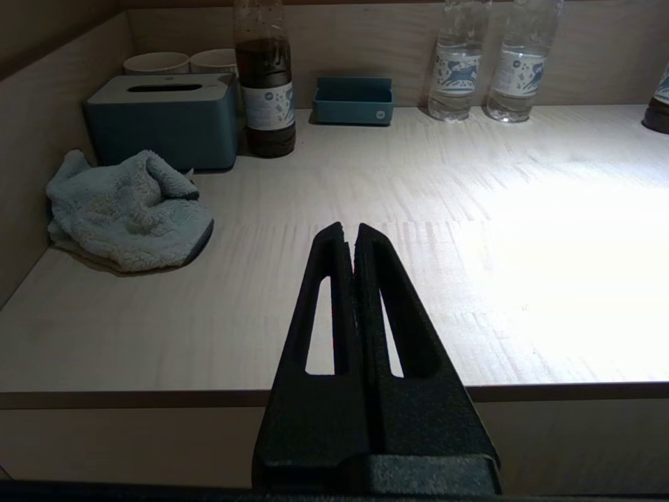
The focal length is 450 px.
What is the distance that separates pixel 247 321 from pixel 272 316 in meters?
0.020

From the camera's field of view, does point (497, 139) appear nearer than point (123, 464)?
No

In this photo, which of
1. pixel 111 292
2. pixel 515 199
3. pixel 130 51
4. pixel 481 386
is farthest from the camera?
pixel 130 51

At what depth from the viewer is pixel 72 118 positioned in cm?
47.1

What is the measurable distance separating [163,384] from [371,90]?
0.522m

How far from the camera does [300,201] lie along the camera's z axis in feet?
1.624

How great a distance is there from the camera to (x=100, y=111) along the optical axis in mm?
488

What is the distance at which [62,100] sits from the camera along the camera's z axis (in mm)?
451

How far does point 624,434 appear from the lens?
358mm

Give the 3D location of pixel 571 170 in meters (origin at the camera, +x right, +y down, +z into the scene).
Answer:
(0.286, -0.097, 0.566)

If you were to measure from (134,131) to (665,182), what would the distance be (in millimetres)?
618

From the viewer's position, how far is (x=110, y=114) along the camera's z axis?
49.1cm

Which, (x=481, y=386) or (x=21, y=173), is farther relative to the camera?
(x=21, y=173)

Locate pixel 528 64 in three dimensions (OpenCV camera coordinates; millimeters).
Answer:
(264, -254, 635)

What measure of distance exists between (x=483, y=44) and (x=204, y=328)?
1.818 ft

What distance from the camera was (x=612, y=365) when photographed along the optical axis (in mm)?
331

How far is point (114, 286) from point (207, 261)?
0.083m

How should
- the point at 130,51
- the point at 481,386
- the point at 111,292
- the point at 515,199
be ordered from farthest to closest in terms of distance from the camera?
the point at 130,51, the point at 515,199, the point at 111,292, the point at 481,386

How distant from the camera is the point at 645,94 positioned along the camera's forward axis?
2.427 ft

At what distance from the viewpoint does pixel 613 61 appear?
0.702 m

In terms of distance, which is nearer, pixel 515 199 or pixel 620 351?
pixel 620 351

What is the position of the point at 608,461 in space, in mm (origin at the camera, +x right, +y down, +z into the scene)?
(227, 175, 383)

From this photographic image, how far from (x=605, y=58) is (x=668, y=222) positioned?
1.119ft
